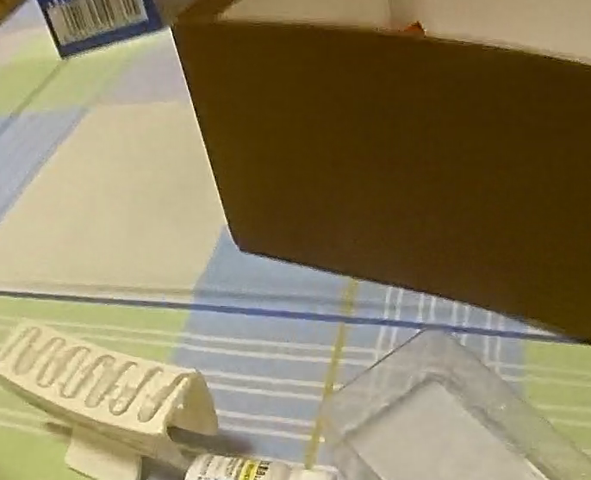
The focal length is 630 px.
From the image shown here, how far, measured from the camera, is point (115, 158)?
382 millimetres

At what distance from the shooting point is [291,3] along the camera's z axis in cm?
30.3

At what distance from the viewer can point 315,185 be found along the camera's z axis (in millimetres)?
252

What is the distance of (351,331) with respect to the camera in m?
0.261

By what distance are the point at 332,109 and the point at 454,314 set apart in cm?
9.9

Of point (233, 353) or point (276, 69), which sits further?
point (233, 353)

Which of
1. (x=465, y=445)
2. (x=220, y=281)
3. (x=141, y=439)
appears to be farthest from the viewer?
(x=220, y=281)

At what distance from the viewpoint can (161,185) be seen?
0.353 meters

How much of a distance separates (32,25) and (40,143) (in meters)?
0.253

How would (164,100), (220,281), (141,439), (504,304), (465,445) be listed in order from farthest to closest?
(164,100)
(220,281)
(504,304)
(465,445)
(141,439)

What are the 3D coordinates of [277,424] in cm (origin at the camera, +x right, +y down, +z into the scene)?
(-0.6, 6.8, 23.3)

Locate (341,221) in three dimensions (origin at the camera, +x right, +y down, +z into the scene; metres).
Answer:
(0.019, -0.008, 0.260)

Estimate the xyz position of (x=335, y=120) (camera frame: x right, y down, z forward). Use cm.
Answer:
(1.4, -4.3, 22.5)

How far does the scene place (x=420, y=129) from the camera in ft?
0.694

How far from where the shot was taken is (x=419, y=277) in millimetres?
264

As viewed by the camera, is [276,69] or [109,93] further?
[109,93]

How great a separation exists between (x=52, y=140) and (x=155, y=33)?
0.151 m

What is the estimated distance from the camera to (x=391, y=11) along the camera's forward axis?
44.0cm

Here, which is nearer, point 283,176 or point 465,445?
point 465,445

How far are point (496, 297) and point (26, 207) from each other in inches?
10.61

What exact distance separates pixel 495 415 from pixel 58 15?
1.471 ft

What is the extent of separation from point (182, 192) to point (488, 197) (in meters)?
0.180

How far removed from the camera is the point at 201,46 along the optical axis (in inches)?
8.89
